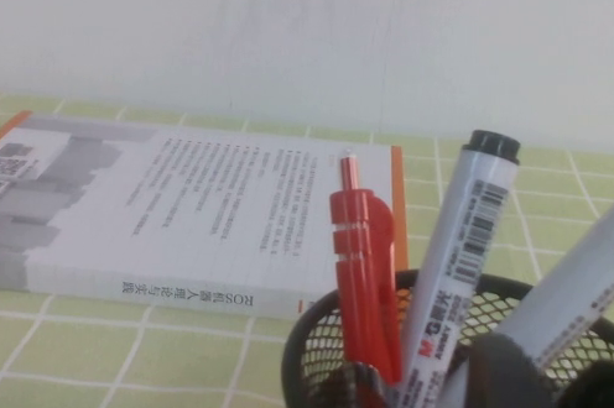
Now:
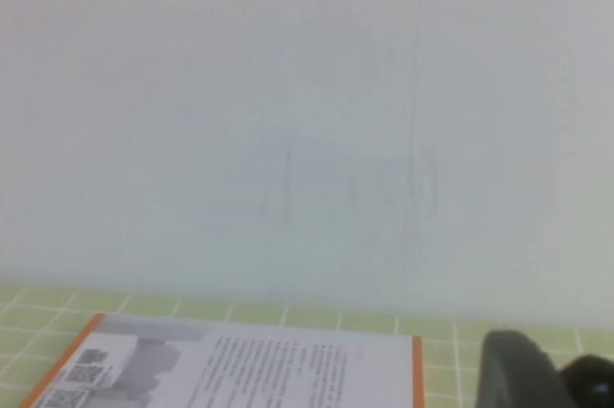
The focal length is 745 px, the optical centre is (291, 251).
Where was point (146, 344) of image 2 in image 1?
[80, 142]
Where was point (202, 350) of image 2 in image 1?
[147, 150]
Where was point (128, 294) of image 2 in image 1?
[61, 101]
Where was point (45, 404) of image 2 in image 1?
out of view
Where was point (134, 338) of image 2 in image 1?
[66, 135]
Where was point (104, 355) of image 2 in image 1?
[29, 149]
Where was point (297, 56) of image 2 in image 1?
out of view
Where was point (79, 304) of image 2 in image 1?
[4, 107]
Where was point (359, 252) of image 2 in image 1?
[333, 56]
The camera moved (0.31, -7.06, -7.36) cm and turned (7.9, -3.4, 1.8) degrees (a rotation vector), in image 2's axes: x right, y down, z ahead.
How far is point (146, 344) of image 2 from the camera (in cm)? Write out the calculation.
Match in image 1: (80, 142)
Lens distortion: small
Corrected for the turn = (80, 142) rotated by (-7.9, 3.4, -1.8) degrees = (127, 252)
Disparity in y = 252 - 344 = -92 px
Pixels from centre = 252 - 251 = 1 px
Depth = (focal length × move down - pixels from centre × move ahead) / disparity = (745 × (-7.06) - 1 × (-7.36)) / (-92) = (-5259.7 - (-7.36)) / (-92) = -5252.34 / (-92) = 57.1 cm
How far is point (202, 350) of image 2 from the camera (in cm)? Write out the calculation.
Match in image 1: (147, 150)
Lens distortion: small
Corrected for the turn = (147, 150) rotated by (-7.9, 3.4, -1.8) degrees = (192, 258)
Disparity in y = 258 - 350 = -92 px
Pixels from centre = 258 - 251 = 7 px
Depth = (focal length × move down - pixels from centre × move ahead) / disparity = (745 × (-7.06) - 7 × (-7.36)) / (-92) = (-5259.7 - (-51.52)) / (-92) = -5208.18 / (-92) = 56.6 cm
